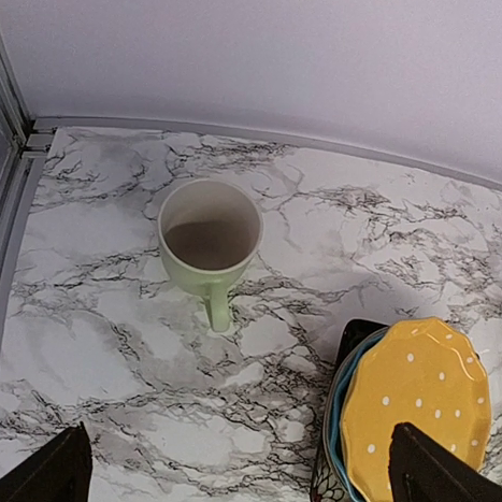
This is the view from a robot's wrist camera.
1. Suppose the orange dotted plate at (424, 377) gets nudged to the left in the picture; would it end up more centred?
yes
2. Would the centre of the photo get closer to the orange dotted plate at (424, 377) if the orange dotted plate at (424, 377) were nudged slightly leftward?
yes
